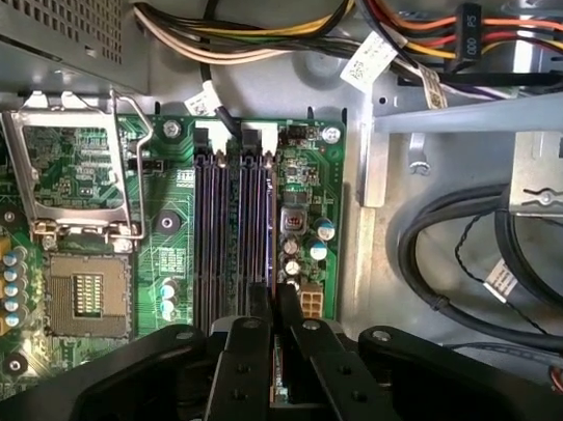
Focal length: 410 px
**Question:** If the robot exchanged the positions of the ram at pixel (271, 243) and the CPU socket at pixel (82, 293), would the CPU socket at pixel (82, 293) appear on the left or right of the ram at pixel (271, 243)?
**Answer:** right

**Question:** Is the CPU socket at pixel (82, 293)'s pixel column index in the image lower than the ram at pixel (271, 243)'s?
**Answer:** yes

